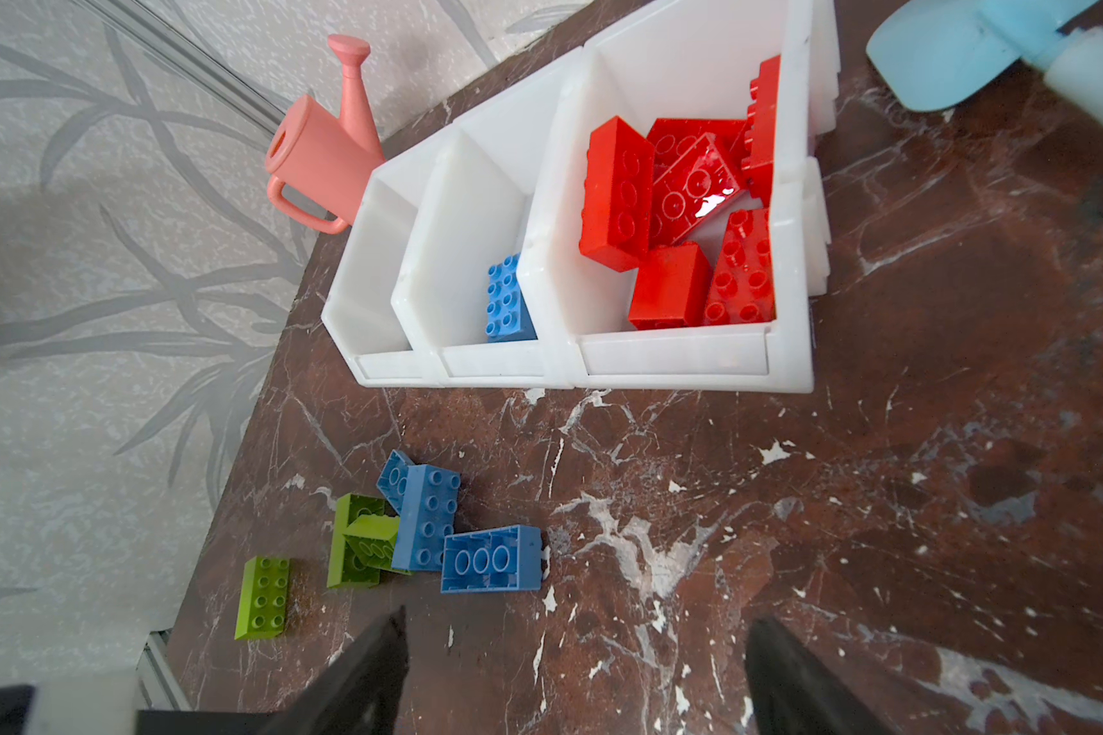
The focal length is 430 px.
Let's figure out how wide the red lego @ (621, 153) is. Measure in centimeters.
3.5 centimeters
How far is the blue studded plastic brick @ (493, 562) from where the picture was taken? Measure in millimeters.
250 millimeters
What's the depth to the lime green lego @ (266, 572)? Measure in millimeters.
411 millimeters
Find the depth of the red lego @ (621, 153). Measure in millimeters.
218 millimeters
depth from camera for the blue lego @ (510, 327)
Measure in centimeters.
29.9 centimeters
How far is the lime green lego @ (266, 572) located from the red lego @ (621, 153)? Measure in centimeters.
45.8 centimeters
